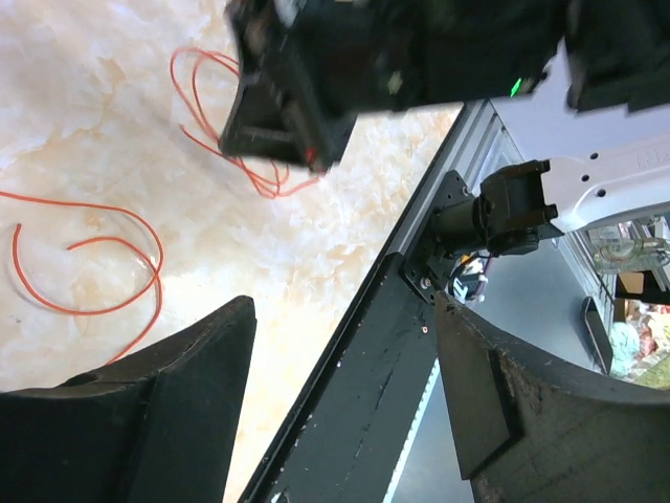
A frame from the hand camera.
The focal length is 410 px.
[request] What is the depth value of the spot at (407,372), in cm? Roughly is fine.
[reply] 43cm.
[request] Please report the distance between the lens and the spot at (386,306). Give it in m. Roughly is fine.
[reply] 0.44m.
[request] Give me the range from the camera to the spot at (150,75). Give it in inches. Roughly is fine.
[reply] 12in.
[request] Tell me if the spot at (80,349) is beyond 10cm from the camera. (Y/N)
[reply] Y.
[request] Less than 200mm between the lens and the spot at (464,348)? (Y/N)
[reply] Y.
